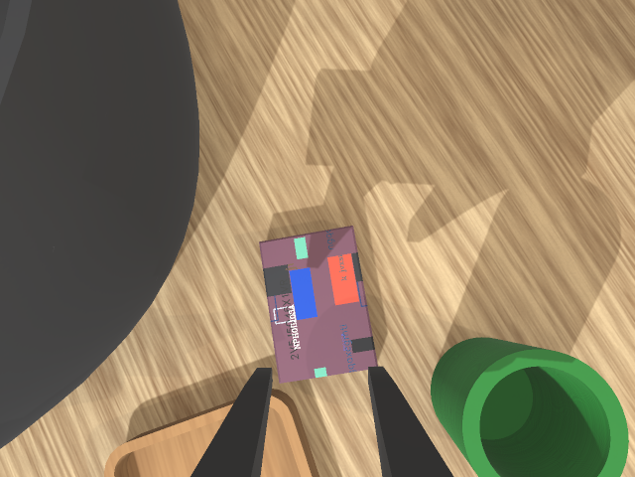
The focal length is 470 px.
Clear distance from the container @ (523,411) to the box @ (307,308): 2 cm
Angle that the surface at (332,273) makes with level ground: 0°
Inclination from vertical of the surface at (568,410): 0°
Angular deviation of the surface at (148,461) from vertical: 90°
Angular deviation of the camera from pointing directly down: 10°
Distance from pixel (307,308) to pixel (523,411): 9 cm
